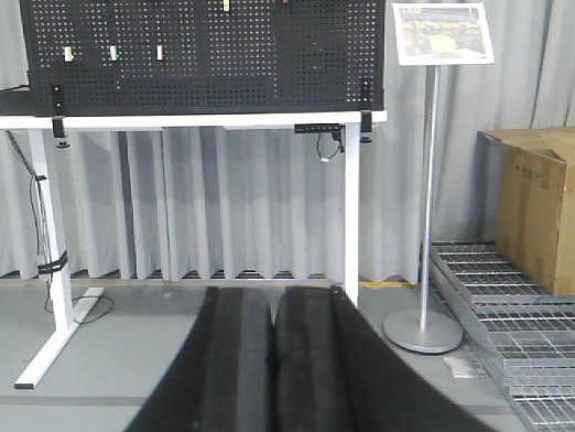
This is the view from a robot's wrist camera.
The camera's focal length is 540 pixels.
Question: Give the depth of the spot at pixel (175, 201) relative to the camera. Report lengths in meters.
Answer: Maybe 2.316 meters.

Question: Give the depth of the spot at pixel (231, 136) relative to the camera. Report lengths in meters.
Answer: Maybe 2.216 meters.

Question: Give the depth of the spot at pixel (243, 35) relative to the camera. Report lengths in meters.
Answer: Maybe 1.463 meters.

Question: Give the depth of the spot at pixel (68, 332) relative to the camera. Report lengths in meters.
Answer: Maybe 2.020 meters.

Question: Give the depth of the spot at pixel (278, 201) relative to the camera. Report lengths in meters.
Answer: Maybe 2.346 meters.

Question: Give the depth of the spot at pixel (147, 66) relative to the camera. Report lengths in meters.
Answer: Maybe 1.490 meters.

